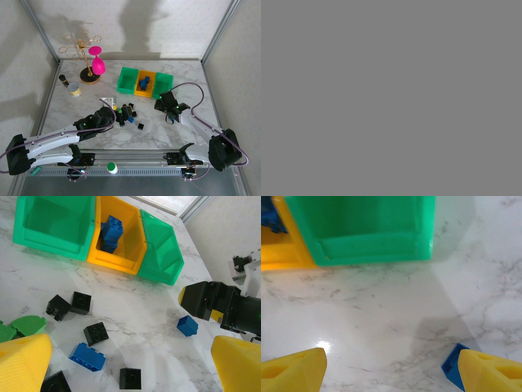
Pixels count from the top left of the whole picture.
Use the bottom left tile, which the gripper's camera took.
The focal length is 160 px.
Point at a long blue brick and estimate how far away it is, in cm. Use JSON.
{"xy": [86, 356], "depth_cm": 23.2}
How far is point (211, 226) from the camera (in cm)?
70.3
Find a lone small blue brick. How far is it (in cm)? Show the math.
Location: (187, 326)
Edges: (180, 318), (195, 334)
Apparent size = √((195 − 180)² + (334 − 318)²) = 22 px
Real size ≈ 5.3 cm
Distance from the camera = focal length × real size ÷ apparent size = 160 × 5.3 ÷ 22 = 38.5 cm
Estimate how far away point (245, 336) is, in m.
0.582
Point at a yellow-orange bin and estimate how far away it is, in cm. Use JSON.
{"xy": [126, 245], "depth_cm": 43.0}
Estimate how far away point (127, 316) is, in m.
0.341
